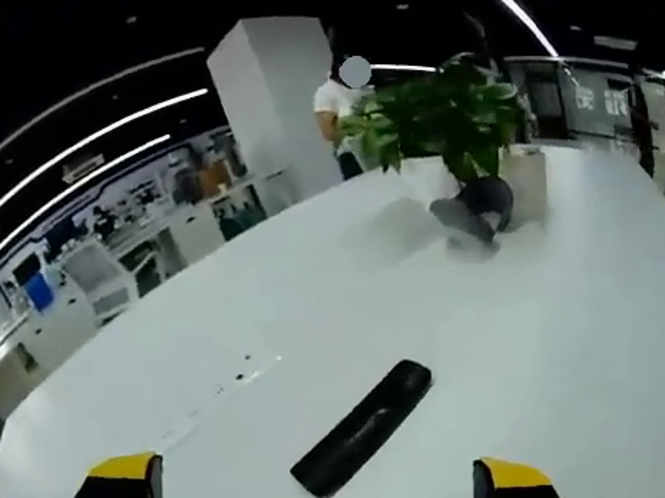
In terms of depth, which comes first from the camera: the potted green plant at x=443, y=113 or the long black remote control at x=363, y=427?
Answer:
the long black remote control
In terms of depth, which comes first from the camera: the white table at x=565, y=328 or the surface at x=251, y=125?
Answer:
the white table at x=565, y=328
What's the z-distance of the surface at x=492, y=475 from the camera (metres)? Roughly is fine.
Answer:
~0.07 metres
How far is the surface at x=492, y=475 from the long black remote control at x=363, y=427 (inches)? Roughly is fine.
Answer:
~7 inches
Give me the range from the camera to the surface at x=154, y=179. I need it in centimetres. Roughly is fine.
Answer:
~442 centimetres
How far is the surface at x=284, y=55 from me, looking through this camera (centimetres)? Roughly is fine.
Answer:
~255 centimetres
